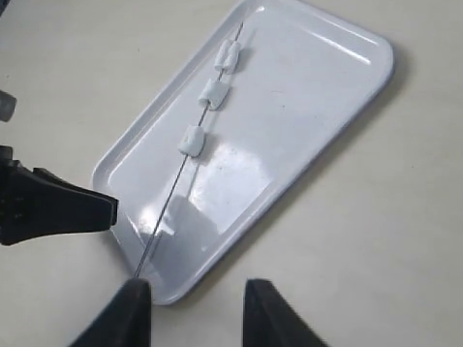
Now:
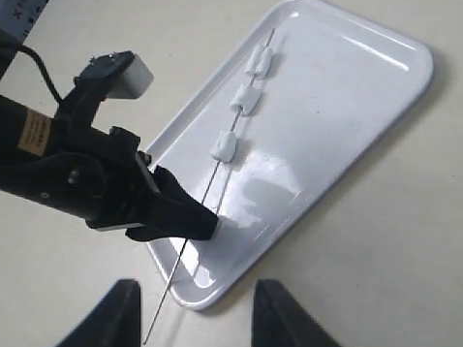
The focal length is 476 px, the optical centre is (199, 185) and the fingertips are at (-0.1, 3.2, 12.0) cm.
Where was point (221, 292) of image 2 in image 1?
[188, 287]
